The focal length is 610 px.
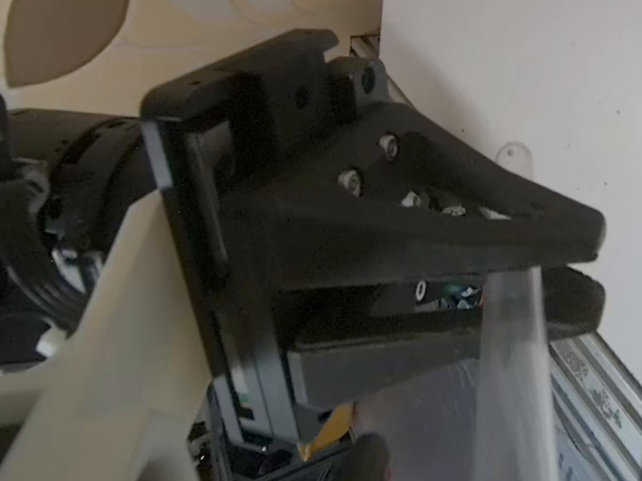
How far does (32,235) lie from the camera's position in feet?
0.715

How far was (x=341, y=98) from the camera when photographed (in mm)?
200

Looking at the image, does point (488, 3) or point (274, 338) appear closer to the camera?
point (274, 338)

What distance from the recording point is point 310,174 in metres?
0.173

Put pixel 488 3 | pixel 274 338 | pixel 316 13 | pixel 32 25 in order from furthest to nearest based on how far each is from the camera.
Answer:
pixel 316 13
pixel 32 25
pixel 488 3
pixel 274 338

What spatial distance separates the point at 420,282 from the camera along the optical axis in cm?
16.0

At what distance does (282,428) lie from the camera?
19.2 cm

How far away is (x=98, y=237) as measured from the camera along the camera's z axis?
211 mm

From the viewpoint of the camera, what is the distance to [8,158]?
215mm

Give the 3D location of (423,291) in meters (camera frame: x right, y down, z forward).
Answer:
(0.030, 0.013, 0.173)

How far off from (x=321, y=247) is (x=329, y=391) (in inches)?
1.65

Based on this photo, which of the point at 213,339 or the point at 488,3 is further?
the point at 488,3

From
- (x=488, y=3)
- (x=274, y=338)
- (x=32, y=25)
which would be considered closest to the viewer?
(x=274, y=338)

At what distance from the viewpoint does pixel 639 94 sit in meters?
0.280

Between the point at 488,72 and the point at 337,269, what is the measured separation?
29.9 cm

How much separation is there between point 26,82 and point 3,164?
480mm

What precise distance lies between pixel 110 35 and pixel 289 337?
0.540 m

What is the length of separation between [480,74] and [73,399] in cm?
36.3

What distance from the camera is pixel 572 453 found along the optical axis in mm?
416

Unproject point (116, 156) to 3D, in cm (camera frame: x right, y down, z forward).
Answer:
(-6.1, -2.7, 21.8)

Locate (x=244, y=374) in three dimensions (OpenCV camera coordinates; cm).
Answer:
(-1.8, 3.3, 19.0)

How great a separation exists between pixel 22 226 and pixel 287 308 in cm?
9.1
